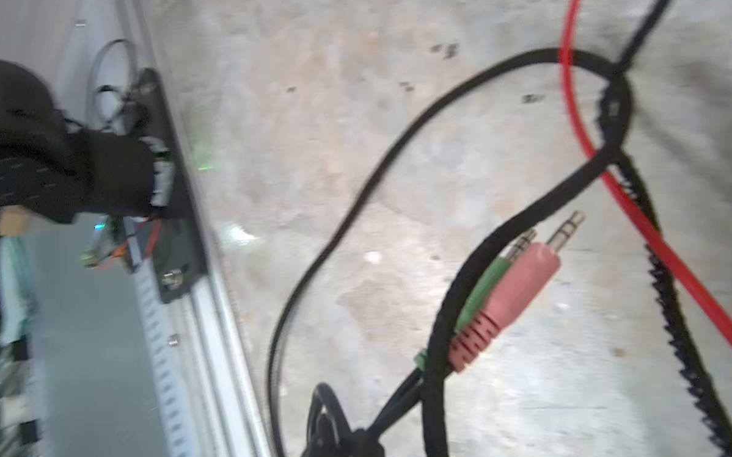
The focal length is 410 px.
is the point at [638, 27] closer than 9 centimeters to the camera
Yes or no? No.
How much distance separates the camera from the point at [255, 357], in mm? 281 millimeters.
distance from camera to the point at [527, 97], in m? 0.181 meters.
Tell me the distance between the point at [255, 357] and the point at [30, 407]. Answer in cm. 56.3 centimeters.
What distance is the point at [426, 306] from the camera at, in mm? 203 millimeters.
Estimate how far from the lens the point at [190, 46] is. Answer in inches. 14.0 inches.
